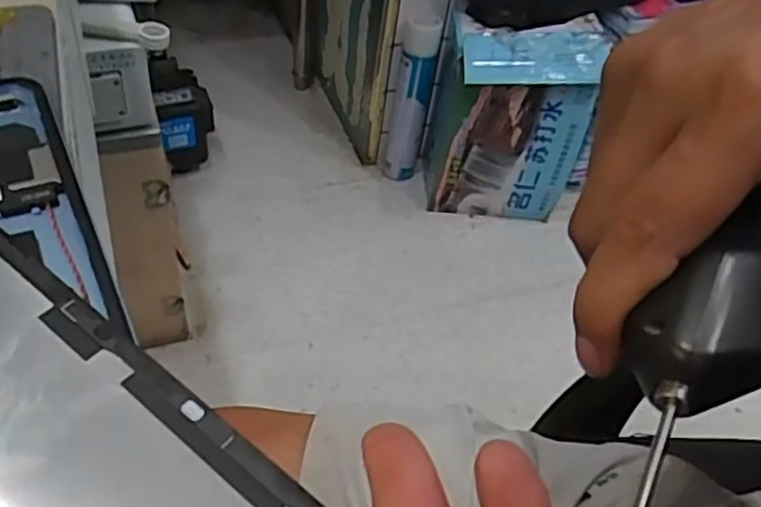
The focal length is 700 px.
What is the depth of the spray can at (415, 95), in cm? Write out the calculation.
Endpoints: (427, 9), (396, 180)
Real size ≈ 33.7 cm
Size in pixels = √((427 − 396)² + (180 − 9)²) = 174 px
Depth = focal length × real size / size in pixels = 700 × 33.7 / 174 = 135.6 cm
